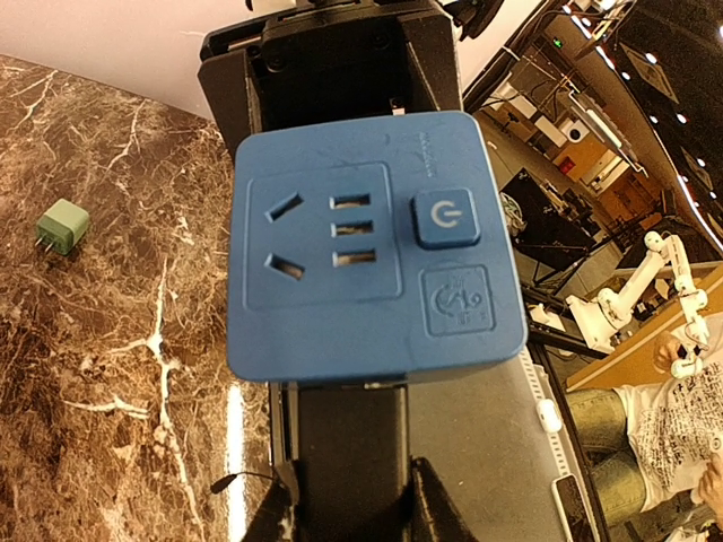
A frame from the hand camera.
What depth would a depth sensor at the camera report for pixel 301,494?
1) 161 mm
2) 36 mm
3) 77 mm
Answer: 3
What depth would a depth sensor at the camera report for pixel 494,332?
1) 67 mm
2) 98 mm
Answer: 1
What depth would a depth sensor at the camera report for pixel 252,313?
1) 118 mm
2) 74 mm
Answer: 2
What depth would a depth sensor at the camera report for pixel 79,430?
1) 357 mm
2) 227 mm
Answer: 2
